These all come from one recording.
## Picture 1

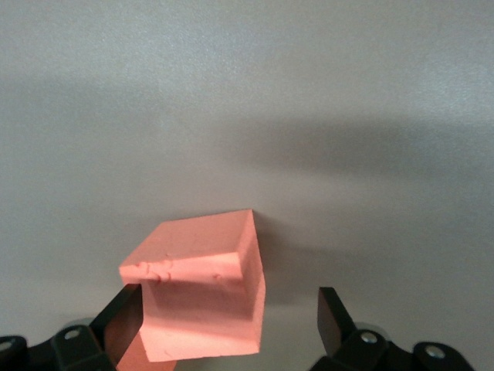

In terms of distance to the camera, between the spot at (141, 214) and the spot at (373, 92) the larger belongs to the spot at (141, 214).
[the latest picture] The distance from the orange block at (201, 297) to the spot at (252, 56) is 0.13 m.
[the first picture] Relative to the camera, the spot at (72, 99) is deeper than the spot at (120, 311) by 0.06 m.
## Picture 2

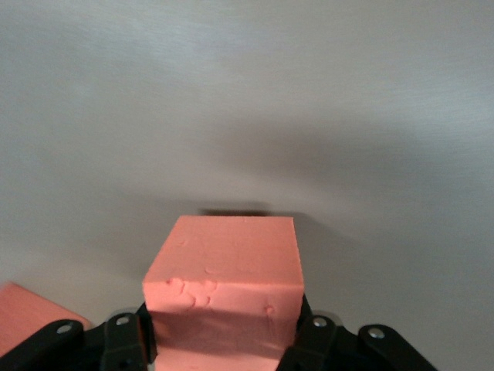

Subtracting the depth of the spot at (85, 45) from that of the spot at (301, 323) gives -0.04 m.
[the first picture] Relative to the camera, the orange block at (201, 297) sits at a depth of 0.15 m.
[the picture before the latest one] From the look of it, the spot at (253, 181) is 0.19 m from the camera.
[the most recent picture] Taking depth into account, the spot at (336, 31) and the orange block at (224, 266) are 0.13 m apart.
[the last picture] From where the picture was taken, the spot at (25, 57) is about 0.16 m away.
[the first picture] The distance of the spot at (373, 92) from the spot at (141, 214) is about 0.16 m.
